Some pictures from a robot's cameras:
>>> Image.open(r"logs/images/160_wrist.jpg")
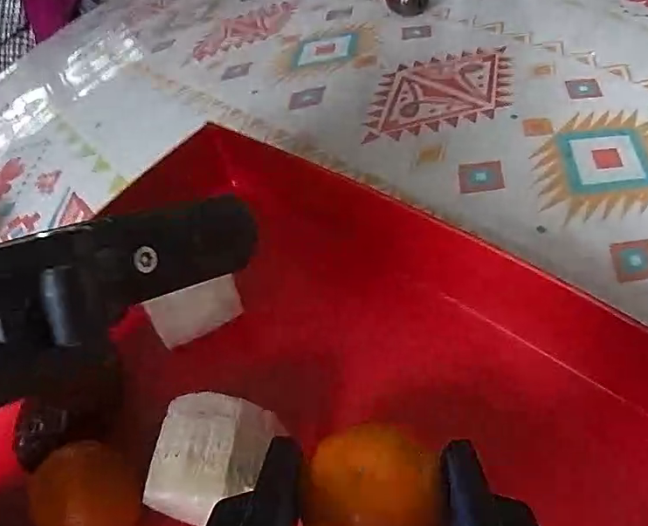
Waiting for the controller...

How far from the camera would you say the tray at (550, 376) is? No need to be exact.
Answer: 14 cm
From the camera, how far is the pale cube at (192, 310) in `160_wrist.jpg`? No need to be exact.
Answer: 17 cm
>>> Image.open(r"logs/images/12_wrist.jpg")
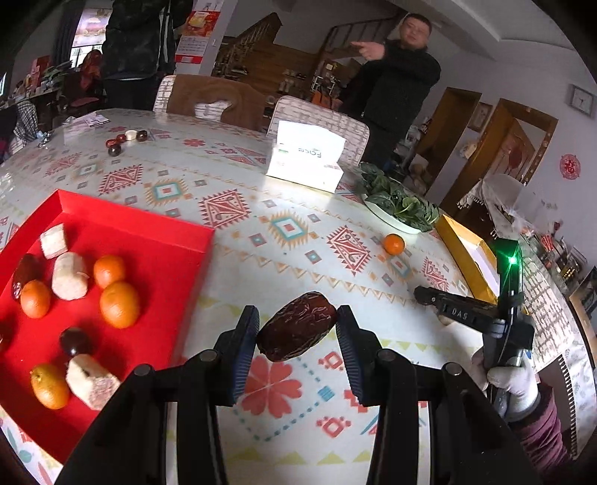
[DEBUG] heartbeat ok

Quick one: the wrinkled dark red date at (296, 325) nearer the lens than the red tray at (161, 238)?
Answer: Yes
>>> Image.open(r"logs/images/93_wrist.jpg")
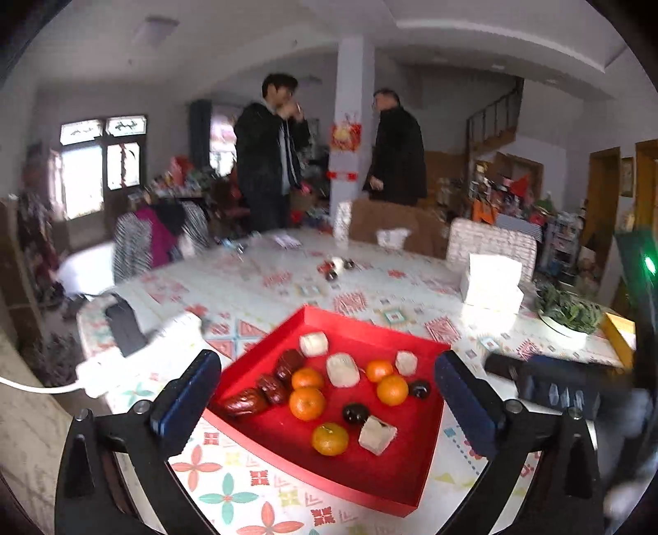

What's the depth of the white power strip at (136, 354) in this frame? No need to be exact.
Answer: 26 cm
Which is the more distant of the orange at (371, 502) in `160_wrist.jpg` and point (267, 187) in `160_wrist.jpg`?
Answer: Point (267, 187) in `160_wrist.jpg`
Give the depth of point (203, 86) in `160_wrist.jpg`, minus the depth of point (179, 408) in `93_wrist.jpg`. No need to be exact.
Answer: 25 cm
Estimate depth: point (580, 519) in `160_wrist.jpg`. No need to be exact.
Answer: 12 cm
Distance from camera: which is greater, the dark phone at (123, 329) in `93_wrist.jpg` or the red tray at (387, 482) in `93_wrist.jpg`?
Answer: The dark phone
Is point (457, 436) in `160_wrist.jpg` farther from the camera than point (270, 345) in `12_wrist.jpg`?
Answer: Yes
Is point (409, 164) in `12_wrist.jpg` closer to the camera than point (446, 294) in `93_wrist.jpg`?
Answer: No
